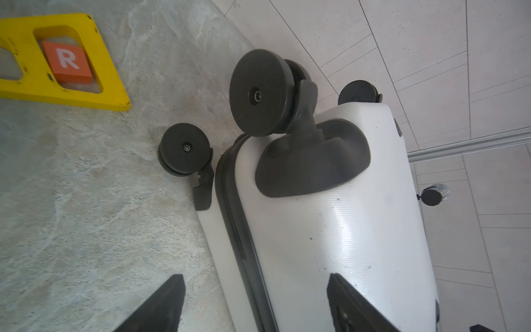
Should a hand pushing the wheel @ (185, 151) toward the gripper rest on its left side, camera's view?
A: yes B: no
A: yes
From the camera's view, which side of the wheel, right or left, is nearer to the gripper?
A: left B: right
B: right
